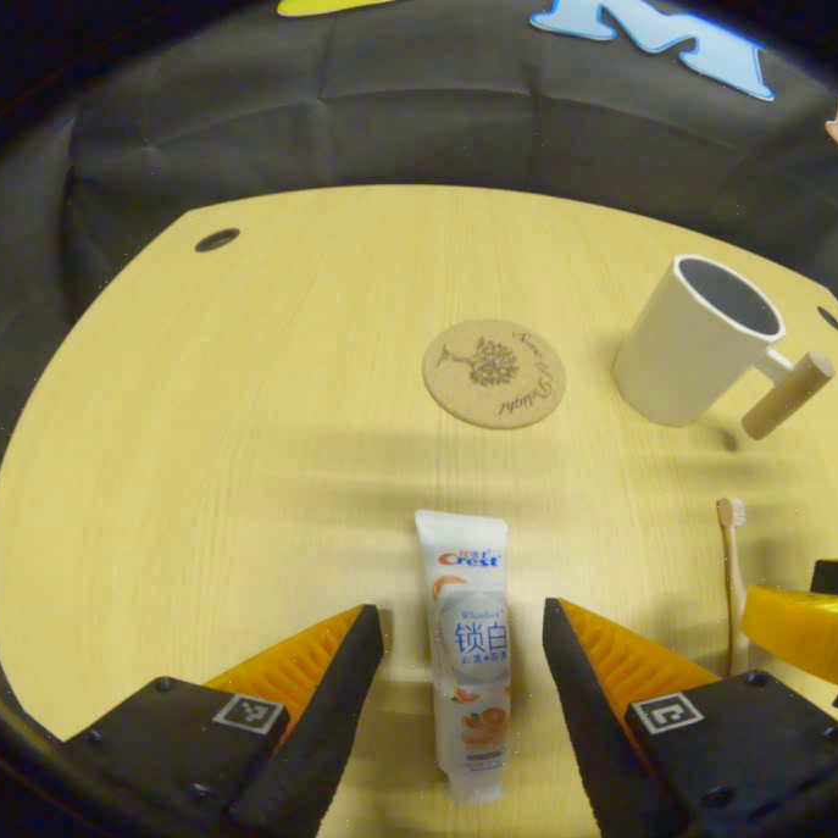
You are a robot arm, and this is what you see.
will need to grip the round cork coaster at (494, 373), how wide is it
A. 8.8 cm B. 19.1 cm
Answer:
A. 8.8 cm
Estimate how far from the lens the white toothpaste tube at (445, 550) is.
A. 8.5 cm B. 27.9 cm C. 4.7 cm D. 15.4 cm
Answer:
D. 15.4 cm
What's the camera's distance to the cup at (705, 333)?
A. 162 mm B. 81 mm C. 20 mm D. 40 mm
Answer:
A. 162 mm
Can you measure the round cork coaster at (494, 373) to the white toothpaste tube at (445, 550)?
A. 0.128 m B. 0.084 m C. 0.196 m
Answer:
A. 0.128 m
